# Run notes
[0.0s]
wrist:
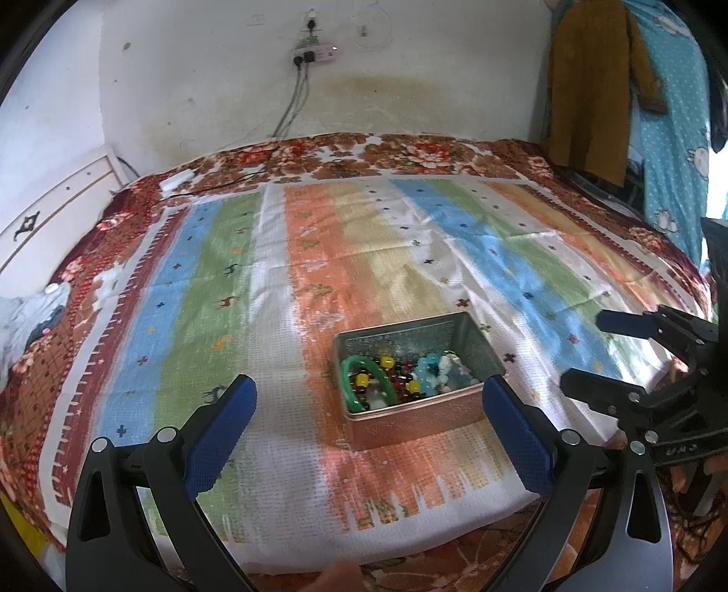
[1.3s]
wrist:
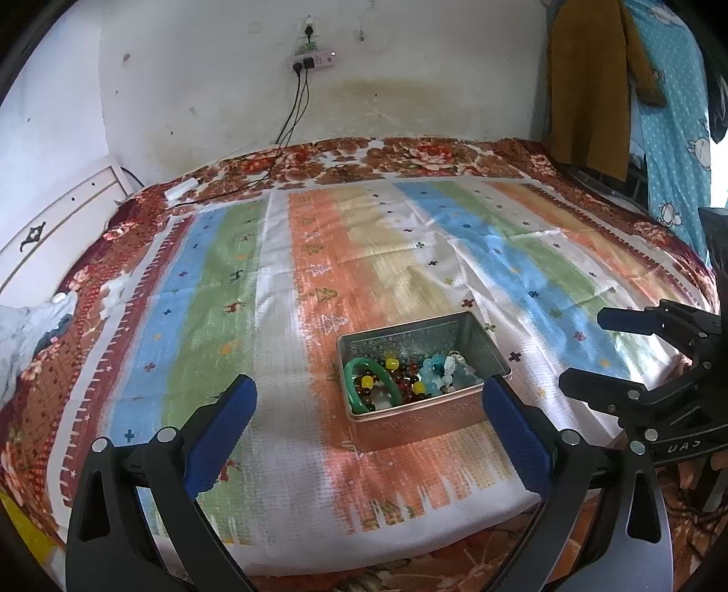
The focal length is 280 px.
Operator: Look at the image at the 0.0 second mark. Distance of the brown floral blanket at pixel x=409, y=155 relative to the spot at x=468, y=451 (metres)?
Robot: 1.007 m
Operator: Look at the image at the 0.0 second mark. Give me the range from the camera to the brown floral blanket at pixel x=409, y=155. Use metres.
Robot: 0.952 m
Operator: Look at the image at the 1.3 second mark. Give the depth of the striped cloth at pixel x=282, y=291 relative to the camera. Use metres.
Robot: 0.414 m
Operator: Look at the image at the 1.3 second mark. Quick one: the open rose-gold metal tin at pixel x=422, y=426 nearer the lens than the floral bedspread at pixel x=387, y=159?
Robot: Yes
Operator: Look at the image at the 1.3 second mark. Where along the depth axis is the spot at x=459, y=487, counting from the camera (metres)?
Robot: 0.191 m
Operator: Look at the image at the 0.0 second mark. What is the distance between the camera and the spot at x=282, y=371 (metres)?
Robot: 0.290 m
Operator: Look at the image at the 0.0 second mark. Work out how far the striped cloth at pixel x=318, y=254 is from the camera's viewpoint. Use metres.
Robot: 0.481 m
